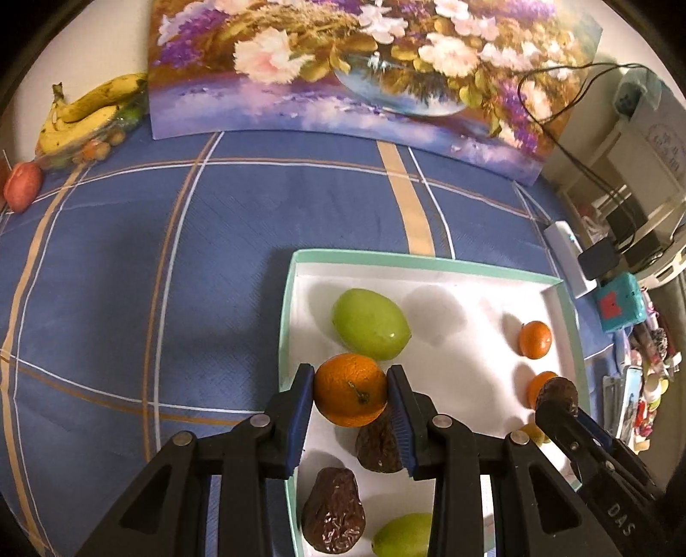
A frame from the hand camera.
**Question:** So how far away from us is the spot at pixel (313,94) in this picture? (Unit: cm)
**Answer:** 22.6 centimetres

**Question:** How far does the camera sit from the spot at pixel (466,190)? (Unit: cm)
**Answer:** 28.4 centimetres

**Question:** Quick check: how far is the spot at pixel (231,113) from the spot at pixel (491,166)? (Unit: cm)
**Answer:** 36.5 centimetres

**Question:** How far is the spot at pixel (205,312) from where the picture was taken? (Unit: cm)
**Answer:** 16.2 centimetres

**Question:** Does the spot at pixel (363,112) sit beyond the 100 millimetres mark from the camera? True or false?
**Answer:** true

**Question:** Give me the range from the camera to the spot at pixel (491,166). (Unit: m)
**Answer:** 0.320 metres

